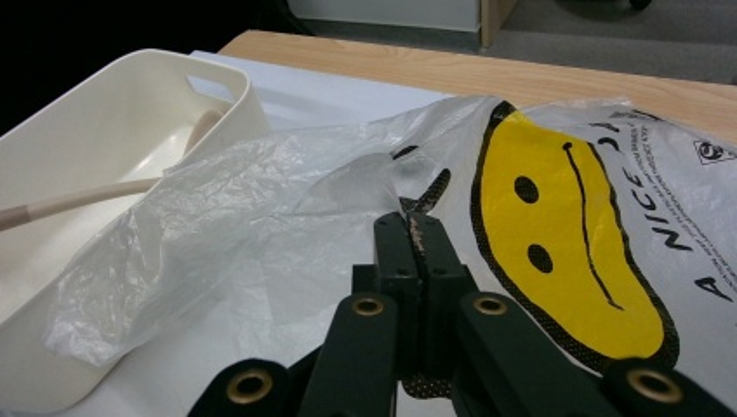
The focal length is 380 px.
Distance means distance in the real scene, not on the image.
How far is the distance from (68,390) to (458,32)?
62.05 inches

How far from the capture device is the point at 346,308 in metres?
0.07

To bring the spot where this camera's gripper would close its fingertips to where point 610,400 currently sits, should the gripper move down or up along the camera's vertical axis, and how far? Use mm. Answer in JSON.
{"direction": "down", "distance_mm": 21}

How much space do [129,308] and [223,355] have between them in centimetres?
6.7

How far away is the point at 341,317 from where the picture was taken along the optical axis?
0.07m

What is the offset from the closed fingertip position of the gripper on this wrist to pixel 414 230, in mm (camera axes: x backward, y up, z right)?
(12, 1, 4)

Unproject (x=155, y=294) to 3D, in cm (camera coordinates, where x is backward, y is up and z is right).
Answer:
(-23.6, -5.4, -13.3)

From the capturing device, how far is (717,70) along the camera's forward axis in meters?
1.11

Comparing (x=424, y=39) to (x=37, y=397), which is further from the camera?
(x=424, y=39)

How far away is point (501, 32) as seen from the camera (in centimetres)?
149.0

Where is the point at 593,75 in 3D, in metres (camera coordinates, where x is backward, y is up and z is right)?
(-0.366, 0.129, 0.220)

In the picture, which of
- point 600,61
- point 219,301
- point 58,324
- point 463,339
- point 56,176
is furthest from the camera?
point 600,61

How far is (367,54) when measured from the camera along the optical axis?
0.48 m

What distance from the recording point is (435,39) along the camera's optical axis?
148.8 cm

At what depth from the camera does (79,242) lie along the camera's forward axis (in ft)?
1.17

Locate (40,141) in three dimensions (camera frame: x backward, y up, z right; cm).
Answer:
(-34.2, 6.1, -29.8)

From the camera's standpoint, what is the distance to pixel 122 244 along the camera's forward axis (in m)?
0.23

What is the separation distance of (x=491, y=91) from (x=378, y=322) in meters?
0.37

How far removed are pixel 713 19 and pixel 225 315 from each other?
1728mm

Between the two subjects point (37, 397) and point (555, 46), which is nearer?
point (37, 397)

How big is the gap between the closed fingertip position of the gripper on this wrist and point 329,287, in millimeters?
138

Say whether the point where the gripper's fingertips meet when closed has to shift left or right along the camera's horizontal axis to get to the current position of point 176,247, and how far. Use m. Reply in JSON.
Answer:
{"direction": "left", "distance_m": 0.129}

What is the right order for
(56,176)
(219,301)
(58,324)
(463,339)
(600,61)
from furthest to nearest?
(600,61), (56,176), (219,301), (58,324), (463,339)

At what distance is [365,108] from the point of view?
0.39m

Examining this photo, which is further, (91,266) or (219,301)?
(219,301)

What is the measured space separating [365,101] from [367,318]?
0.35 meters

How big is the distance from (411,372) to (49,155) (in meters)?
0.42
